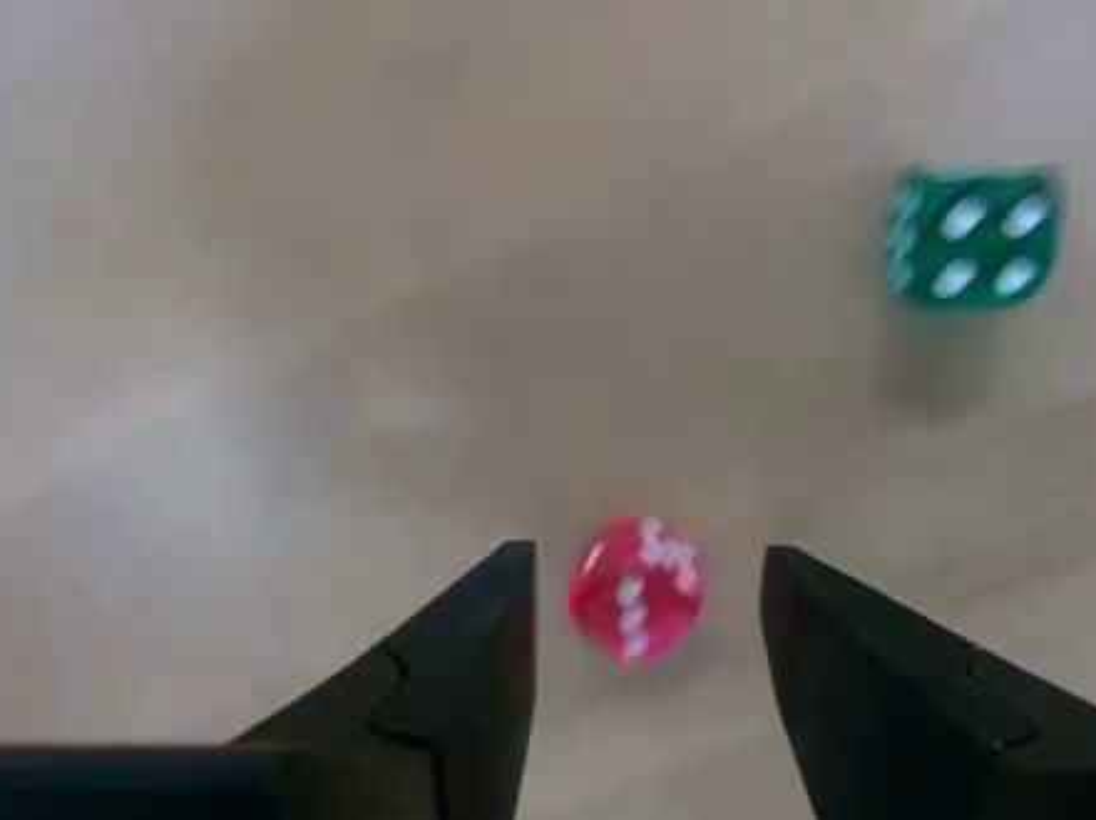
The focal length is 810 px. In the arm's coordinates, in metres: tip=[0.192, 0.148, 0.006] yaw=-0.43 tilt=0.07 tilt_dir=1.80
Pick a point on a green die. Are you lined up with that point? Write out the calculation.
Green die: at (970, 237)
Where the gripper would land: (648, 593)
Gap right in the image ≈ 0.031 m
Gap up in the image ≈ 0.047 m
Image right, in the arm's axes = (cos(yaw), sin(yaw)) = (cos(-0.43), sin(-0.43)) = (0.909, -0.417)
Image up, in the arm's axes = (-sin(yaw), cos(yaw)) = (0.417, 0.909)
Move = gap right × image right + gap up × image up = 0.031 × (0.909, -0.417) + 0.047 × (0.417, 0.909) = (0.048, 0.030) m
Target = tip + move = (0.192, 0.148) + (0.048, 0.030) = (0.240, 0.178) m
Length of the move = √(0.048² + 0.030²) = 0.057 m
Lined up (within 0.02 m)? 0.057 ≥ 0.02, so no
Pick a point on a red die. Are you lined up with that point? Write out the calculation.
Red die: at (634, 590)
Where the gripper would land: (648, 593)
Gap right in the image ≈ -0.002 m
Gap up in the image ≈ 0.005 m
Image right, in the arm's axes = (cos(yaw), sin(yaw)) = (cos(-0.43), sin(-0.43)) = (0.909, -0.417)
Image up, in the arm's axes = (-sin(yaw), cos(yaw)) = (0.417, 0.909)
Move = gap right × image right + gap up × image up = -0.002 × (0.909, -0.417) + 0.005 × (0.417, 0.909) = (0.000, 0.005) m
Target = tip + move = (0.192, 0.148) + (0.000, 0.005) = (0.192, 0.153) m
Length of the move = √(0.000² + 0.005²) = 0.005 m
Lined up (within 0.02 m)? 0.005 < 0.02, so yes
